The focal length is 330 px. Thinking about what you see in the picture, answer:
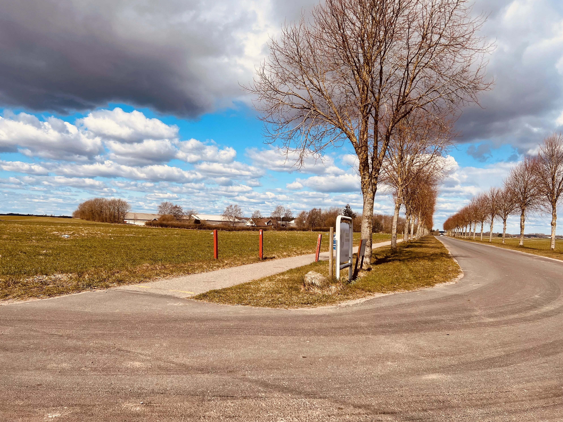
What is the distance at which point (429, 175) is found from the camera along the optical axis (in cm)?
2436

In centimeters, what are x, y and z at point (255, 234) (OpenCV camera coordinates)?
(-401, 365, 5196)

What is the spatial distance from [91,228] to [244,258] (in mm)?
34025

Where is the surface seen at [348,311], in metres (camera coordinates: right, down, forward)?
(1.30, 1.93, 6.43)

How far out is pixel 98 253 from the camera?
1552 centimetres

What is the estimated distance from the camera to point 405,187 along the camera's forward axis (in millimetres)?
23769

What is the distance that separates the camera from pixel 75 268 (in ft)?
34.7

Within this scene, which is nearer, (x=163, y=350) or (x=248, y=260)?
(x=163, y=350)

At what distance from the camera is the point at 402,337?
4.95m

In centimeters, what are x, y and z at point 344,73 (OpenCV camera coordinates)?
(232, -505, 1217)

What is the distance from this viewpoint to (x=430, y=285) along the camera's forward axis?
9441 mm

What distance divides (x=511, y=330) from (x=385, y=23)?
10209 mm

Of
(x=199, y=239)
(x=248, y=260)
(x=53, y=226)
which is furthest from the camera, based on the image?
(x=53, y=226)

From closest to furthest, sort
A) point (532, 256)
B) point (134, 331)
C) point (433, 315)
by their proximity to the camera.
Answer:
point (134, 331) → point (433, 315) → point (532, 256)

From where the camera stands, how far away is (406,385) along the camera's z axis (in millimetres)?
3433

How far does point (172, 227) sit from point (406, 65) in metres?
71.5

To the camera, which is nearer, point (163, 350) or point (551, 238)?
point (163, 350)

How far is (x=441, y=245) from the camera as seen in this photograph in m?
33.5

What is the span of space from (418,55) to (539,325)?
9687 millimetres

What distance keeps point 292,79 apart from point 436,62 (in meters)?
5.16

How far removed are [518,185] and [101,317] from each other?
46448 mm

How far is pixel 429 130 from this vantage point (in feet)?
63.9

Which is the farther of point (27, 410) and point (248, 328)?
point (248, 328)
